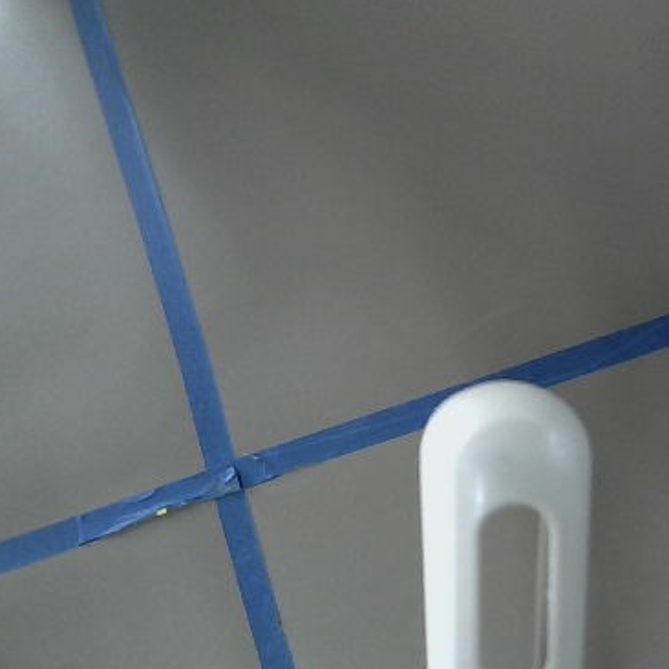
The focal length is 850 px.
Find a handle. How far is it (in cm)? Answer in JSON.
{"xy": [505, 445], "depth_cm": 12.8}
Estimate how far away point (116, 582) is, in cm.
27.2
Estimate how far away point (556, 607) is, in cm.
13.3
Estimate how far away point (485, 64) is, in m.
0.284
